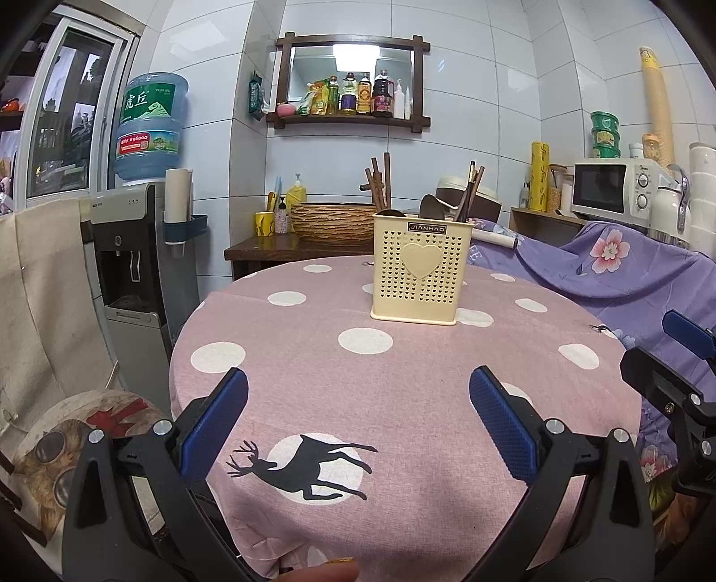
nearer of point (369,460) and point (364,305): Point (369,460)
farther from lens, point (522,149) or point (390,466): Point (522,149)
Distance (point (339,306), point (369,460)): 11.6 inches
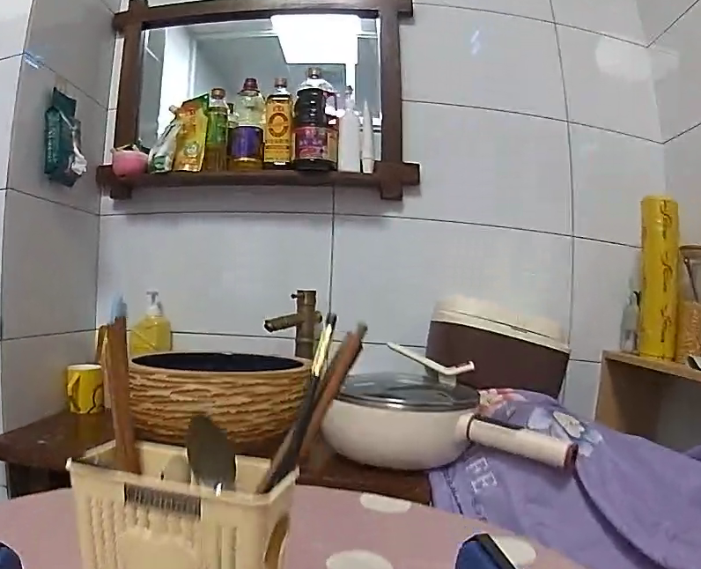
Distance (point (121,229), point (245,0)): 26.9 inches
